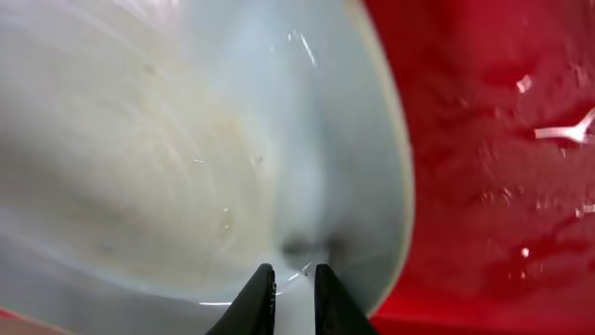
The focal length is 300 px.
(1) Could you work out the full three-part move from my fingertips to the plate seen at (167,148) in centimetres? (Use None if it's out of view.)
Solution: left 3.9, up 3.8, forward 1.5
